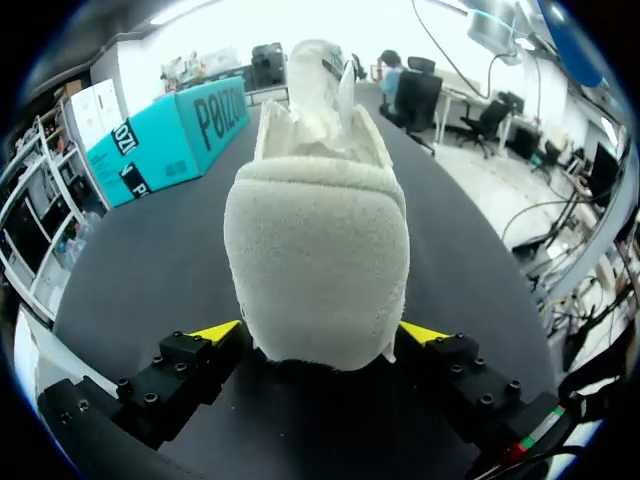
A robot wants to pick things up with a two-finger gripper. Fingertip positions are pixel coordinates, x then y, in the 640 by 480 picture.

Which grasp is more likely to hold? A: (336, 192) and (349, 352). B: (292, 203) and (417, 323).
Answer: A

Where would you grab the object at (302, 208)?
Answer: [[222, 250], [421, 250]]

